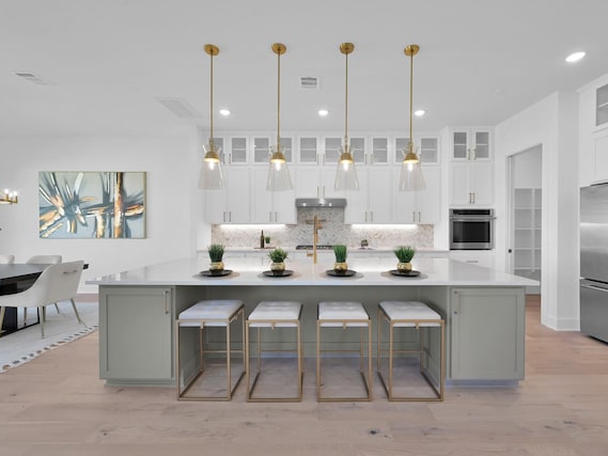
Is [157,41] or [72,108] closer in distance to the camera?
[157,41]

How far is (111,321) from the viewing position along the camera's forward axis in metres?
2.56

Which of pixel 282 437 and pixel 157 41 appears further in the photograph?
pixel 157 41

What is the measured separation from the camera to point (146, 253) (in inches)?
237

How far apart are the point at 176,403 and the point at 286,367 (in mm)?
924

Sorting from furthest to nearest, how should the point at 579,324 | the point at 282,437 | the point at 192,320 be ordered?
the point at 579,324 > the point at 192,320 > the point at 282,437

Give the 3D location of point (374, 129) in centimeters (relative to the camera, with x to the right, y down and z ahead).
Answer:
(115, -159, 537)

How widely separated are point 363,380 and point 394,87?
304 centimetres

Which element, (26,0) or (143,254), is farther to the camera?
(143,254)

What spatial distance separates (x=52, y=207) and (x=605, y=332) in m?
8.04

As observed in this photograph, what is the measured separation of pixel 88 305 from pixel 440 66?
574 centimetres

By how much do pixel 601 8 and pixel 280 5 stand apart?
2.31m

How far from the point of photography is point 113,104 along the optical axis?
14.4 feet

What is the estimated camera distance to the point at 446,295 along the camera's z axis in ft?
8.17

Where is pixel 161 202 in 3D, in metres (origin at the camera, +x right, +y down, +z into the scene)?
(-2.49, -0.45, 6.01)

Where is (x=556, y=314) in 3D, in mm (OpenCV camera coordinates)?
(3027, 1036, 3903)

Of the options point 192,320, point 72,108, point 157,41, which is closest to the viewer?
point 192,320

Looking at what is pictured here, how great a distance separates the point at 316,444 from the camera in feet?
6.36

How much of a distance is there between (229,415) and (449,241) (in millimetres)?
4179

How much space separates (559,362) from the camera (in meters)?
2.99

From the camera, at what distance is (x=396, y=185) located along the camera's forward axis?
5.43 metres

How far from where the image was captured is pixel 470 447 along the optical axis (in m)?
1.88

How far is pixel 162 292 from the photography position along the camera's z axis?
2534mm
